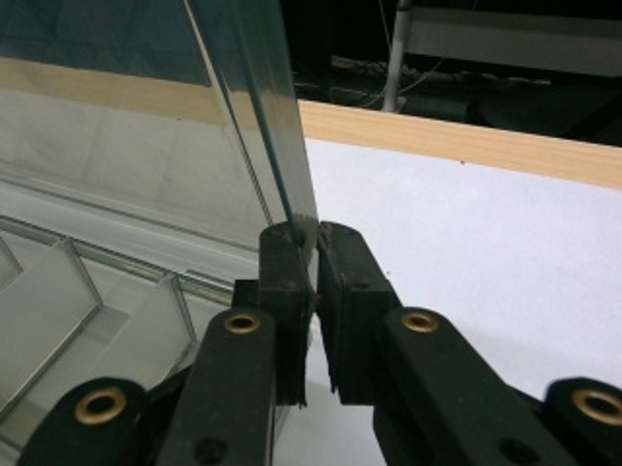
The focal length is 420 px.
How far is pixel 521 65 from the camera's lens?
4.552ft

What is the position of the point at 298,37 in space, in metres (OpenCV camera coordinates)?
(-0.050, -0.729, 1.574)

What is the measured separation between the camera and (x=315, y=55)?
157.9 cm

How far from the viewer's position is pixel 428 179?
24.9 centimetres

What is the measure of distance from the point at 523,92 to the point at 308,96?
3.353 ft

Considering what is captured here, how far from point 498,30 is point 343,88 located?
62.2 cm

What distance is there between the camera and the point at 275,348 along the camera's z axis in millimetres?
65

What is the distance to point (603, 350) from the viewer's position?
17.2cm

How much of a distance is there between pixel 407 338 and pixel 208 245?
94 millimetres

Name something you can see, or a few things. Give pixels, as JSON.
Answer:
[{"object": "lid", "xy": [102, 125]}]

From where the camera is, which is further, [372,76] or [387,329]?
[372,76]

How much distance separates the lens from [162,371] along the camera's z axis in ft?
0.477

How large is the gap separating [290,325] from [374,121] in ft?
0.983

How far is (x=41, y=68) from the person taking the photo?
87 millimetres

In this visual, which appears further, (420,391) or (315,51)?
(315,51)

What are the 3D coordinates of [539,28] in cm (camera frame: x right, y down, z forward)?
(66.0, -59.8, 128.9)

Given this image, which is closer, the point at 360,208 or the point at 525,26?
the point at 360,208

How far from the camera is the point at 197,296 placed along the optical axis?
140 millimetres
